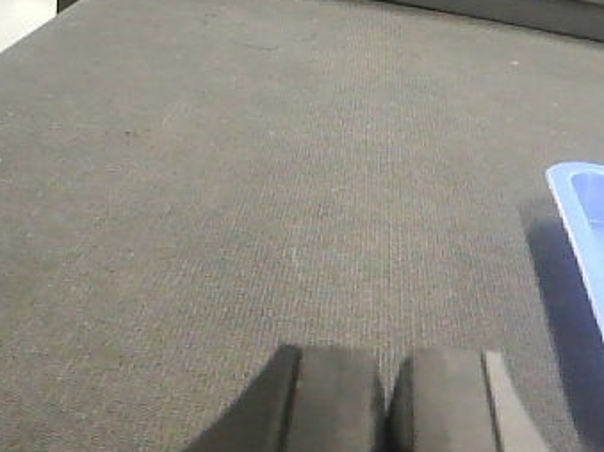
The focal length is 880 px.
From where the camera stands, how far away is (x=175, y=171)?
503mm

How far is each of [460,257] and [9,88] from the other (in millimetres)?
321

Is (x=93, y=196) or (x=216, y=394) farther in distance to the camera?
(x=93, y=196)

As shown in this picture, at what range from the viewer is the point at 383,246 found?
45.8cm

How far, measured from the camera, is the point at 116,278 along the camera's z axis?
0.39 m

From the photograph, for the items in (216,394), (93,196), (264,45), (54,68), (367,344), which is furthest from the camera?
(264,45)

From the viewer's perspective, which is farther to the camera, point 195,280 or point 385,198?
point 385,198

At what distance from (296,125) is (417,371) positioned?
0.51m

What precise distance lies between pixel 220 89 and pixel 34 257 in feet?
0.93

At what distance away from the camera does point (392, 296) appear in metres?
0.41

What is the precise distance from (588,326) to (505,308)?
0.04m

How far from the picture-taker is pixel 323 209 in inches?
19.26

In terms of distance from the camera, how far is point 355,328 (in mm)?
378

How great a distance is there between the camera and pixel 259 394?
97 millimetres

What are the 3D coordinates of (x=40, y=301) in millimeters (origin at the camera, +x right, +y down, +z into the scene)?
(-106, 31, 367)

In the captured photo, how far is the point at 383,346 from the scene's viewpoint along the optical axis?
0.37m

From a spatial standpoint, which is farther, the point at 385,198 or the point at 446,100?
the point at 446,100

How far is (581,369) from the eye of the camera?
14.47 inches

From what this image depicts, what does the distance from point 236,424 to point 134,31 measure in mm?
699

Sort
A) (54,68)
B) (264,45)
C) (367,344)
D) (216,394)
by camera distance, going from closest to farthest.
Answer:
(216,394), (367,344), (54,68), (264,45)

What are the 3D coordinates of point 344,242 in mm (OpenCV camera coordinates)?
(22, 9, 457)

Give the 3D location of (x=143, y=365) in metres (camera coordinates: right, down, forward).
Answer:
(-0.059, 0.053, 0.337)

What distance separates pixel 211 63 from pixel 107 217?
294 mm
